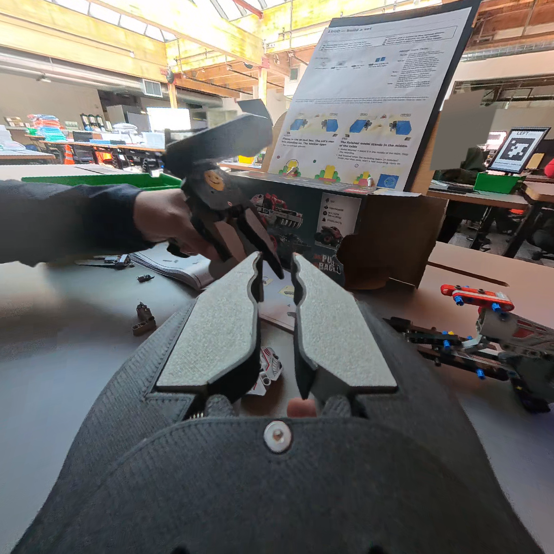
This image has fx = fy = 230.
- For pixel (27,368) and pixel (389,387), whose distance to the camera is larger?
Options: pixel (27,368) | pixel (389,387)
- pixel (27,368)
- How far off is pixel (84,341) from pixel (112,237)?
Options: 7.4 centimetres | 12.2 centimetres
- 12.2 centimetres
- How far is pixel (112,237) from where the picture was taken?
Options: 51.7 centimetres | 94.7 centimetres | 28.2 centimetres | 173.4 centimetres
- 28.2 centimetres
